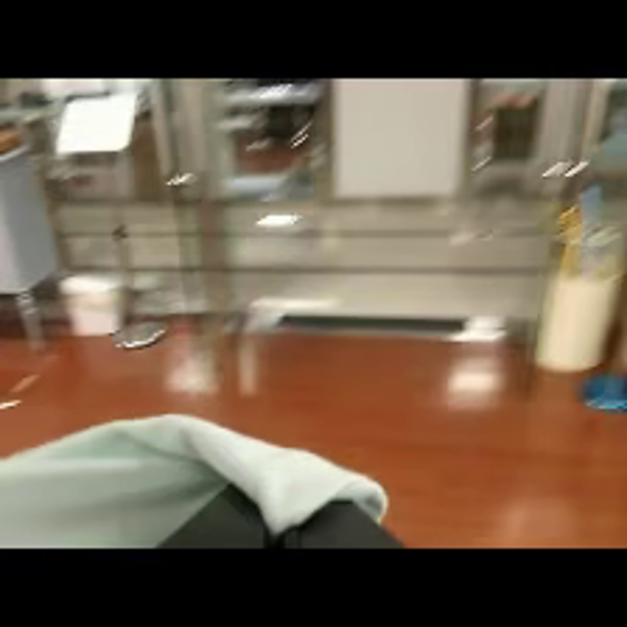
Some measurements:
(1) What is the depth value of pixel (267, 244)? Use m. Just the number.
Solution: 1.254
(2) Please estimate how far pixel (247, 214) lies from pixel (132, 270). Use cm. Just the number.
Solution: 27.5
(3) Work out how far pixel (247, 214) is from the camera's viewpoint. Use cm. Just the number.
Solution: 122.5
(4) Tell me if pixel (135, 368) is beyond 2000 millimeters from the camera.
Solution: No
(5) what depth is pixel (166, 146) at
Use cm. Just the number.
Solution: 116.7
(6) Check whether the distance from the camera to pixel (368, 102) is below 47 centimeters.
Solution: No
